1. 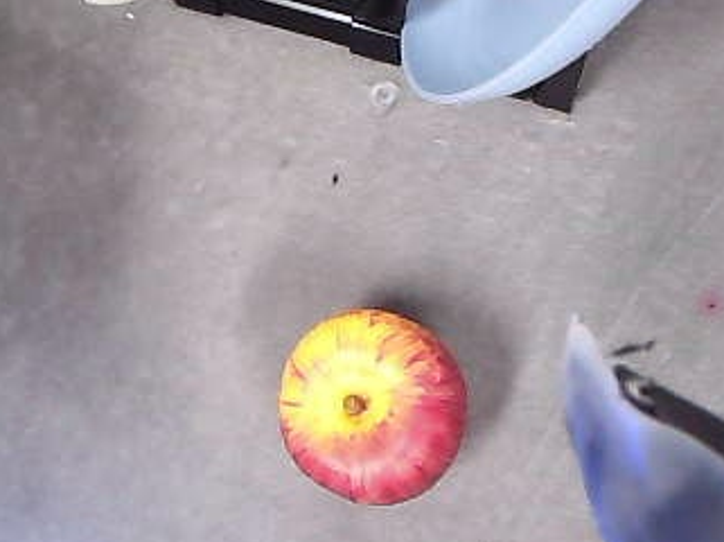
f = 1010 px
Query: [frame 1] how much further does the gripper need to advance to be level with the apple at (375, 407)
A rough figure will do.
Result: 193 mm
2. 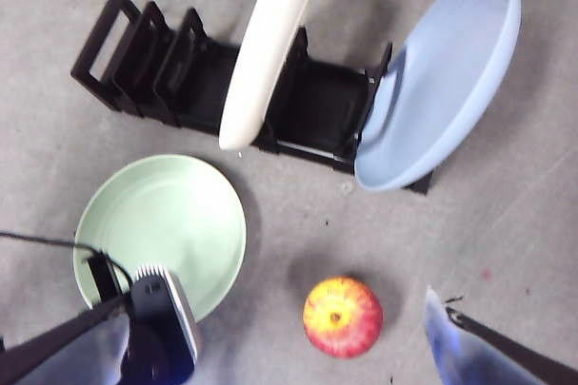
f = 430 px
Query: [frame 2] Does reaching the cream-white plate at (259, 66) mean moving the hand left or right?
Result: left
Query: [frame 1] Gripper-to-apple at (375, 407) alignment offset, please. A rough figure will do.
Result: right 55 mm, then down 137 mm
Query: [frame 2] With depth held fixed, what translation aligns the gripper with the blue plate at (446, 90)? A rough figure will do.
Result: right 134 mm, then up 49 mm
